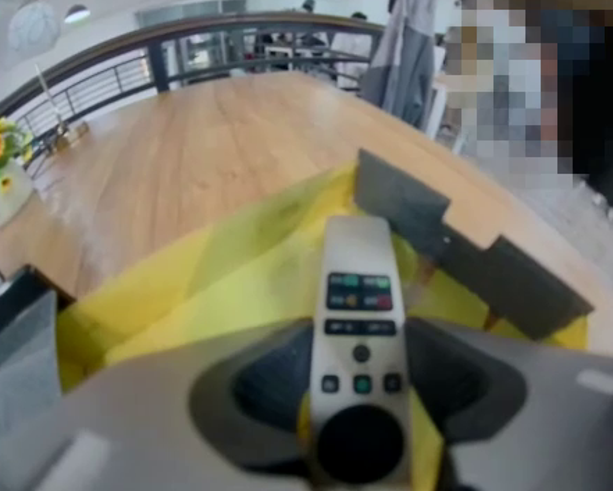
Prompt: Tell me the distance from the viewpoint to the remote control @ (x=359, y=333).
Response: Roughly 9.3 centimetres.

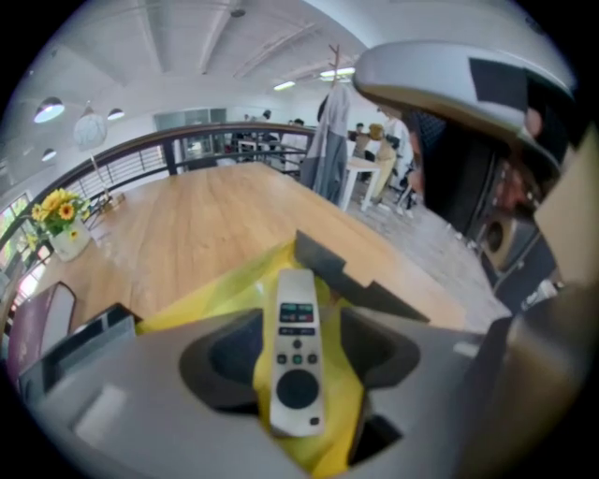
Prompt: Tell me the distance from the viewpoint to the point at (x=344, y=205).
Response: Roughly 164.3 centimetres.

